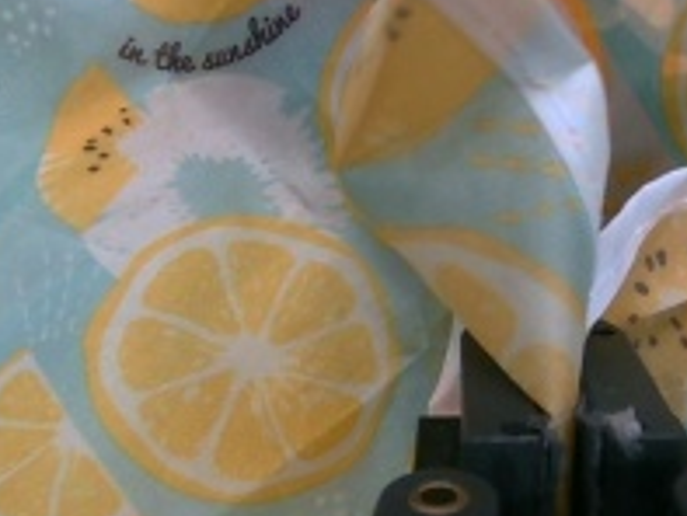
Question: Depth check: is pixel (612, 353) in front of pixel (186, 210) from the camera's point of view? Format: JSON
Answer: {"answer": true}

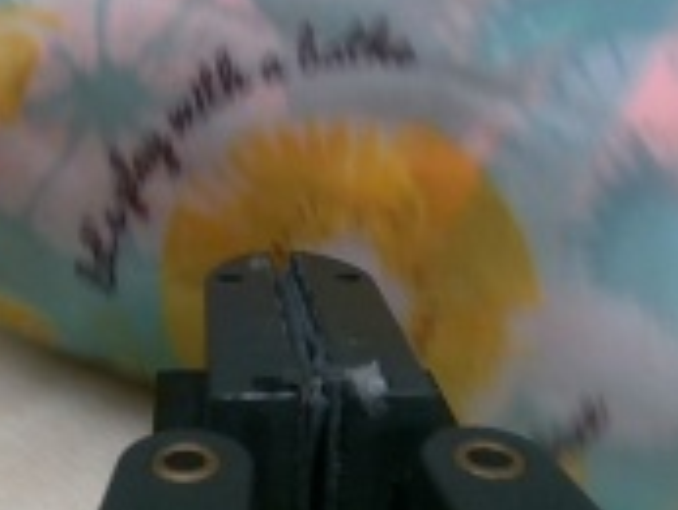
Question: Depth check: is pixel (80, 49) in front of pixel (244, 417) from the camera's point of view? Format: JSON
Answer: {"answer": false}

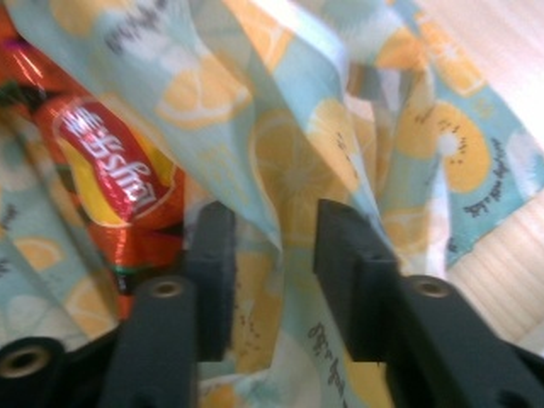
Question: Depth check: is pixel (505, 255) in front of pixel (106, 293) from the camera's point of view? Format: JSON
Answer: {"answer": false}

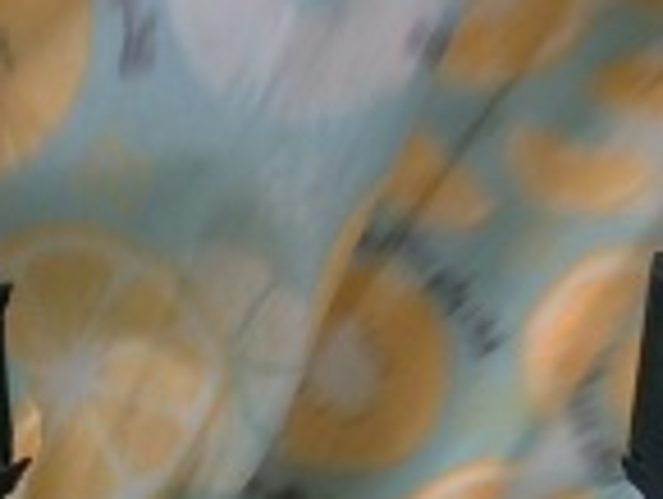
Question: Depth check: is pixel (660, 423) in front of pixel (441, 84) from the camera's point of view? Format: JSON
Answer: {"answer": true}

